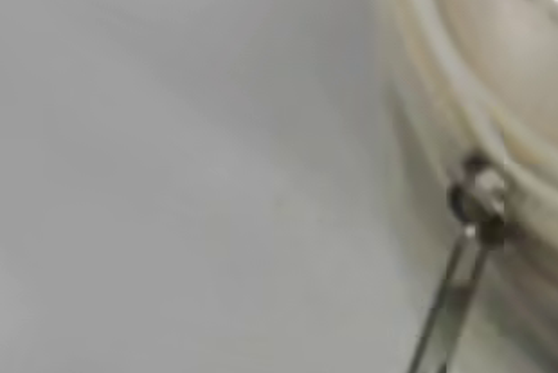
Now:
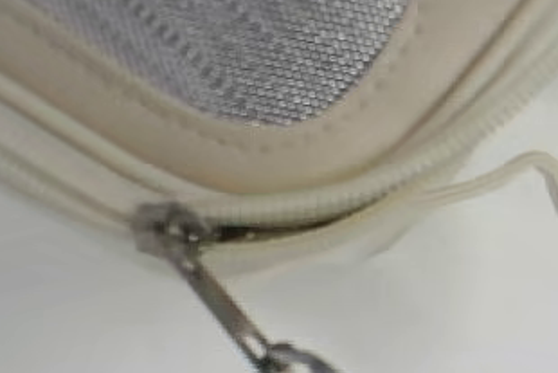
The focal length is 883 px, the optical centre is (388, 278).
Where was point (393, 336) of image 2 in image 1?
out of view
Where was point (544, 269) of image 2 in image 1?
out of view
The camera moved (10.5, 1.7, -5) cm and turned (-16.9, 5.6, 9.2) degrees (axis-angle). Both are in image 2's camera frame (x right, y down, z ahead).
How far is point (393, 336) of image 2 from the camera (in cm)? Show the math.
Match in image 1: out of view, so can't triangulate
Estimated depth ≈ 28.4 cm
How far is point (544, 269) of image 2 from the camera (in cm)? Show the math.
Match in image 1: out of view, so can't triangulate
Estimated depth ≈ 28.5 cm
